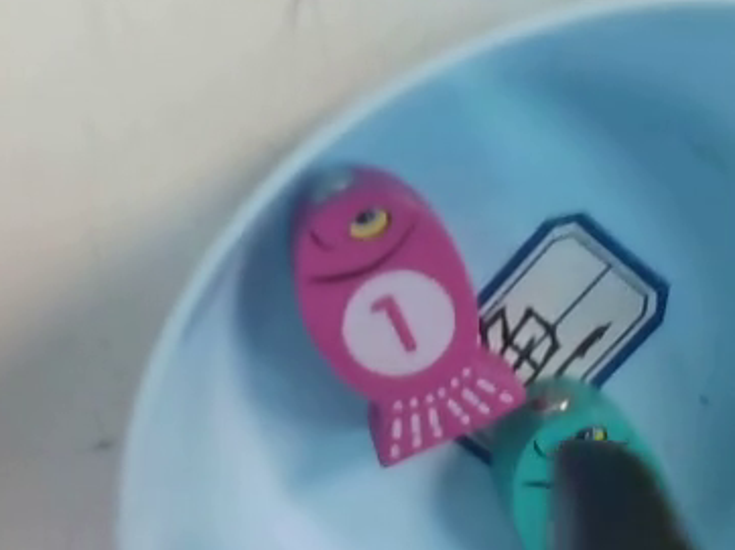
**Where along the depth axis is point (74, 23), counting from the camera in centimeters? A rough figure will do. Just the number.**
16

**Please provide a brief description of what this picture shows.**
The picture shows a pink toy fish marked with a number and part of a teal toy fish inside a round light blue container, with a dark, blurry object at the lower edge.

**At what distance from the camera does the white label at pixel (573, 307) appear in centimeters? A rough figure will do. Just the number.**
18

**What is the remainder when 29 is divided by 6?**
The remainder when 29 is divided by 6 is 5.

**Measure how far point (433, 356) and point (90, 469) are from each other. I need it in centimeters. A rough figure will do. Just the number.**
6

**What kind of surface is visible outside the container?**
A plain, pale off-white surface is visible outside the container.

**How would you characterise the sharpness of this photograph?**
Somewhat soft and blurry.

